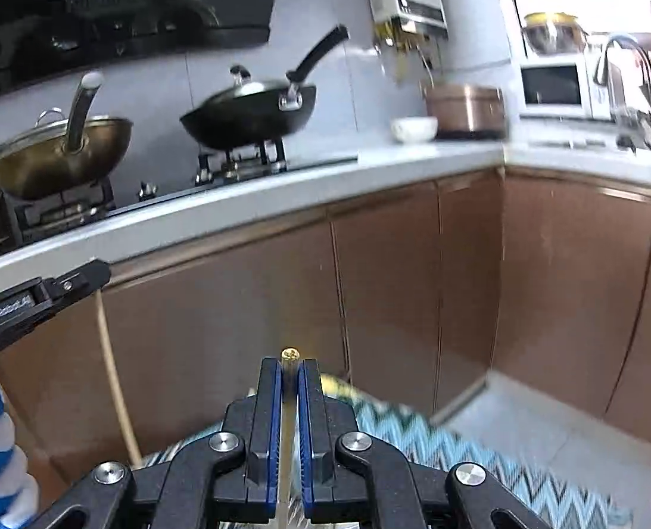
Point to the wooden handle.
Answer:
(111, 365)

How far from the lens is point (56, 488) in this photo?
39.2 cm

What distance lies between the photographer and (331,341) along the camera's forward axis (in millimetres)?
661

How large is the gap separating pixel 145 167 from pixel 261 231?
592mm

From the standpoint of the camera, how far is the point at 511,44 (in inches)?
45.94

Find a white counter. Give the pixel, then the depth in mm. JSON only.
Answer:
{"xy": [281, 192], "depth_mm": 526}

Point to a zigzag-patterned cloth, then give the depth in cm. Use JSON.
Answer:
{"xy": [527, 486], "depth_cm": 34.8}

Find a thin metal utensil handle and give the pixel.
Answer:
(288, 442)

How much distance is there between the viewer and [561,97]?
107.3 cm

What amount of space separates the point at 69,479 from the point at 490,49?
187.5cm

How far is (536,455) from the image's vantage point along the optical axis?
0.845 meters

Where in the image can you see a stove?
(229, 176)

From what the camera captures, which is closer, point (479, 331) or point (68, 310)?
point (68, 310)

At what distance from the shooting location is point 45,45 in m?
0.579

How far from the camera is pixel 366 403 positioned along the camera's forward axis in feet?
1.789

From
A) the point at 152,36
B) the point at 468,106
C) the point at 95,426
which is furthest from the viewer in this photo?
the point at 468,106

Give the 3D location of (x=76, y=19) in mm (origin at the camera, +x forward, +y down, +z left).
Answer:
(581, -601, 574)

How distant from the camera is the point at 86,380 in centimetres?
41.0

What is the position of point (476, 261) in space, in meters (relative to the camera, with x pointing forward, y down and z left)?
(0.910, -0.009, -0.397)

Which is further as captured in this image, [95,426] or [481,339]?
[481,339]

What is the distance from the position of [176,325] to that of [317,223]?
0.879 ft

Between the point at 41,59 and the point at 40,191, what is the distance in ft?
1.408
